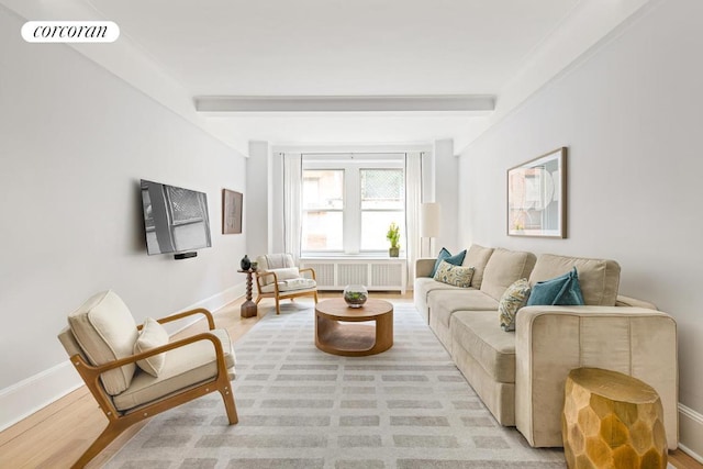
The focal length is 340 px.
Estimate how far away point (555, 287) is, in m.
2.084
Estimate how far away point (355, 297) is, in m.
3.443
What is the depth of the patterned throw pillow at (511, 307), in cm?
241.6
